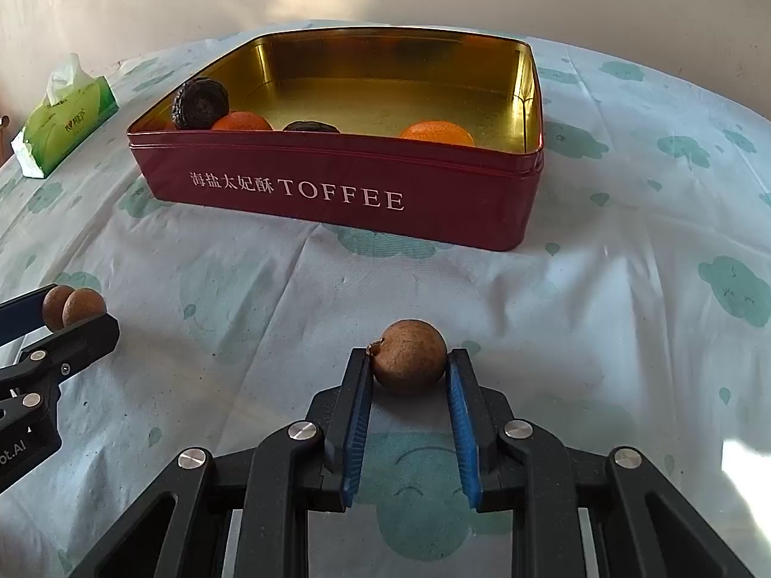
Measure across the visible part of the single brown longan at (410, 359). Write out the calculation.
True span ≈ 2.3 cm
Opposite edges: (400, 320), (418, 391)
Span in pixels = sqrt((418 - 400)^2 + (391 - 320)^2) = 73 px
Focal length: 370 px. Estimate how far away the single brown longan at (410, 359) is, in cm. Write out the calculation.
Distance from the camera = focal length * true span / span in pixels = 370 * 2.3 / 73 = 11.7 cm
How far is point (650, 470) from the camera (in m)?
0.057
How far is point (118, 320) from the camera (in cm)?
14.1
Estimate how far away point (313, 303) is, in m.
0.148
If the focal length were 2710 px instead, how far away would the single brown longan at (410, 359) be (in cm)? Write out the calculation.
Distance from the camera = focal length * true span / span in pixels = 2710 * 2.3 / 73 = 85.4 cm
